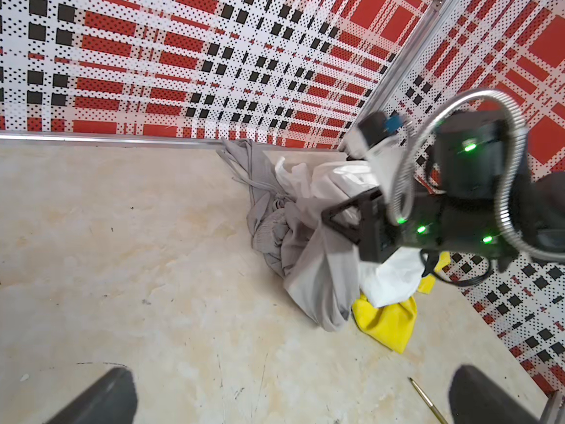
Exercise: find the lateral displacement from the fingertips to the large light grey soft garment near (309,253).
Something like 3.1 cm to the right.
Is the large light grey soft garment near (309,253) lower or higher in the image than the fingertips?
The large light grey soft garment near (309,253) is higher in the image.
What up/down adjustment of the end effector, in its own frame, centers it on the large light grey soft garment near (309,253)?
It's 19.7 cm down.
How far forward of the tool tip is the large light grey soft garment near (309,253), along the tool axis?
Estimated 33.8 cm.
